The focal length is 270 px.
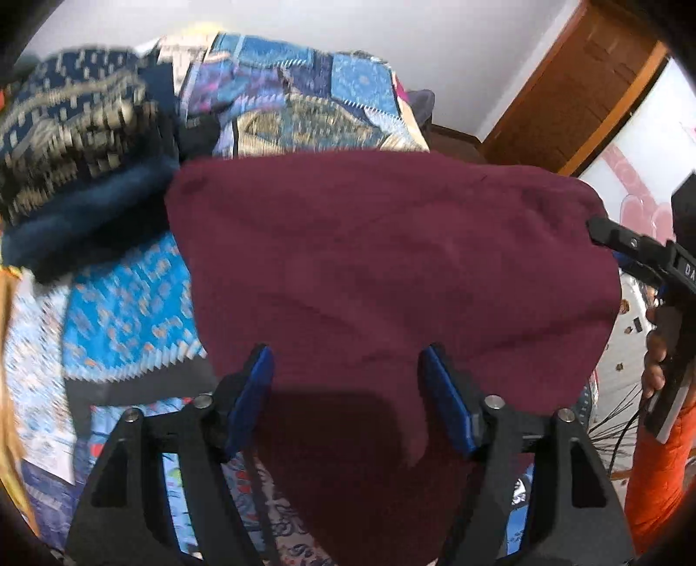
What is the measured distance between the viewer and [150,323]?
18.7 cm

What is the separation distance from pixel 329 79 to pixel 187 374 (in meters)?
0.630

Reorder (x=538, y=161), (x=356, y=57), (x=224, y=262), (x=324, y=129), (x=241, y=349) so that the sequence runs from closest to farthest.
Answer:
(x=241, y=349)
(x=224, y=262)
(x=324, y=129)
(x=356, y=57)
(x=538, y=161)

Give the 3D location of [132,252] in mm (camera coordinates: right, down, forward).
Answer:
(-229, -31, 214)

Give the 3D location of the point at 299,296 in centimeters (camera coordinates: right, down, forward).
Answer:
(-2.8, 0.8, 15.1)

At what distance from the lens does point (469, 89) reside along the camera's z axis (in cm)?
142.1

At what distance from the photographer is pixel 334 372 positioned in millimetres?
133

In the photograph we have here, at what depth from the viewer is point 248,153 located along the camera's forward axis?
0.264m

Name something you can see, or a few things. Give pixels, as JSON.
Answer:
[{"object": "maroon garment", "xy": [383, 270]}, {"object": "orange sleeve", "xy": [661, 469]}]

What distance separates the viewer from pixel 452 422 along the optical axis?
0.075m

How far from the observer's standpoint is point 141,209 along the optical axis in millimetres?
197

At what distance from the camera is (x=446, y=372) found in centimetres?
9.1

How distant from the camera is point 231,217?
6.76 inches

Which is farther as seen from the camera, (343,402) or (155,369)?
(155,369)

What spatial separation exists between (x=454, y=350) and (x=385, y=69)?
787 mm

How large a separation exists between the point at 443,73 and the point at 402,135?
1360mm

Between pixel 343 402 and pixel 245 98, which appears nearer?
pixel 343 402

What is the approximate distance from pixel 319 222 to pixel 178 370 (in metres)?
0.159
